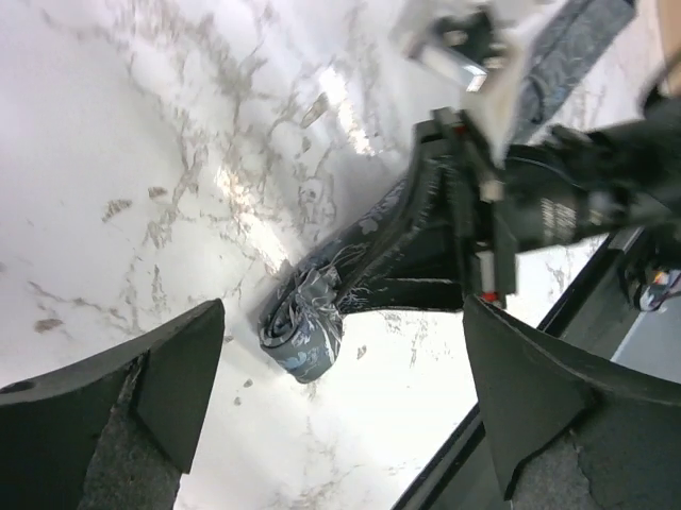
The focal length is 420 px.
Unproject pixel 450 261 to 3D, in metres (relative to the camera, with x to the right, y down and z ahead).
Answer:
(0.058, 0.003, 0.235)

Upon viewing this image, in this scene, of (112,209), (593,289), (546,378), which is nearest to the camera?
(546,378)

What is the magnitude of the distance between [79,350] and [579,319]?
488 millimetres

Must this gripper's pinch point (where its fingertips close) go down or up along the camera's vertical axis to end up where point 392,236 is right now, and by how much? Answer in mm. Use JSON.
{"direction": "up", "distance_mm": 30}

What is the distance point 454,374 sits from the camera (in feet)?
1.205

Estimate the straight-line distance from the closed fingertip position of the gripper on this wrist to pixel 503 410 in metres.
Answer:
0.062

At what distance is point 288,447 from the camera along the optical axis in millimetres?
277

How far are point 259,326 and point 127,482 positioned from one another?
172mm

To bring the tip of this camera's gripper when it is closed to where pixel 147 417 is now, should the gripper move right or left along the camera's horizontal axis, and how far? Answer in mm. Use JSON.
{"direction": "left", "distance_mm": 42}

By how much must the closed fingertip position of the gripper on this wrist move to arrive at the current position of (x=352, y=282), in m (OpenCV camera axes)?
(0.005, -0.003, 0.104)

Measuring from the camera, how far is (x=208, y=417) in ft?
0.797

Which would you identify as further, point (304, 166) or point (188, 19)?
point (304, 166)

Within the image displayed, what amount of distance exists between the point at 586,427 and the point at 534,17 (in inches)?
16.04

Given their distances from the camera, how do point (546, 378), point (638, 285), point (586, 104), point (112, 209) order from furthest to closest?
point (638, 285)
point (586, 104)
point (112, 209)
point (546, 378)

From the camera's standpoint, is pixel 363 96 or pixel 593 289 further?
pixel 593 289

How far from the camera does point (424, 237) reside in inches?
8.94

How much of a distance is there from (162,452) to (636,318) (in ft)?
2.138

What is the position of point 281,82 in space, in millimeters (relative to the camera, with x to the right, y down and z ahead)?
(-38, -103, 244)

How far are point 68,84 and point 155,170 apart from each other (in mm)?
51

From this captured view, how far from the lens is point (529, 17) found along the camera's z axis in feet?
1.208

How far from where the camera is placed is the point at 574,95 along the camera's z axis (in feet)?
1.388

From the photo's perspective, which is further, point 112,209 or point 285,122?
point 285,122

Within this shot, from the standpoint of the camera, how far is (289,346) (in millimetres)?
229

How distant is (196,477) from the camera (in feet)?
0.797

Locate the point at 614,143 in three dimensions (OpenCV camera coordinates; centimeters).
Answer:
(12.7, -5.3, 19.5)

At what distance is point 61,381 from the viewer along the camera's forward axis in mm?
77

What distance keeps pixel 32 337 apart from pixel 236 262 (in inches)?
4.02
